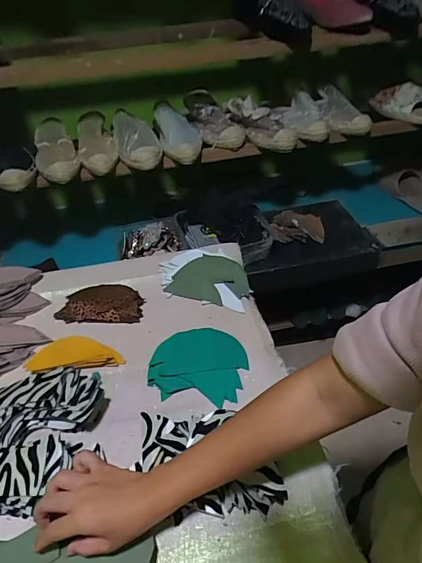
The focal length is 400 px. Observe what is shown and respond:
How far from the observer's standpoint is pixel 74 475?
1.337 ft

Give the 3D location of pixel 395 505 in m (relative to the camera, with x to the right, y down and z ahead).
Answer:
(0.179, 0.218, 0.385)

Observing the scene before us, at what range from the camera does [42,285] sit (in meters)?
0.696

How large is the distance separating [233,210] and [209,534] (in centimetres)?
62.7

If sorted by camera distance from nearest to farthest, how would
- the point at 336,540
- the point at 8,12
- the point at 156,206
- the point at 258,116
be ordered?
the point at 336,540, the point at 258,116, the point at 8,12, the point at 156,206

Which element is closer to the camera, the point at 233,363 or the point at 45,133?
the point at 233,363

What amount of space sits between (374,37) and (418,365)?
69.3cm

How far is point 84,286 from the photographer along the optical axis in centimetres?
70.2

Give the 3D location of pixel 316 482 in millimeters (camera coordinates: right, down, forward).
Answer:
(126, 241, 473)

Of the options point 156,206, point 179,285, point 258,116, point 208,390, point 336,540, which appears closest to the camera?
point 336,540

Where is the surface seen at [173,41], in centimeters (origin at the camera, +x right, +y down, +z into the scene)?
(-7.3, -46.8, 77.2)

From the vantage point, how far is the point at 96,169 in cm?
75.5

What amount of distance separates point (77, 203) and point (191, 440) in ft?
2.755

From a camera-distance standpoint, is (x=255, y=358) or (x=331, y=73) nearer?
(x=255, y=358)

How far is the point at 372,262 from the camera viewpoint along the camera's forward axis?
3.122ft

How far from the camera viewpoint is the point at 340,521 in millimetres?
446

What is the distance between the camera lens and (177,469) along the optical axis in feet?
1.285

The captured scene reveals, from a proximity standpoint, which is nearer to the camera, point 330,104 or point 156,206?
point 330,104

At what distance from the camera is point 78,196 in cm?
109.6

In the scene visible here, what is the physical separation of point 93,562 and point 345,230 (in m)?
0.854

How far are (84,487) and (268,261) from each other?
1.996ft

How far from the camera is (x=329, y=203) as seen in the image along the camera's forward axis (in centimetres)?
107.6

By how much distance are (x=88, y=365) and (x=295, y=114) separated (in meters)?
0.641
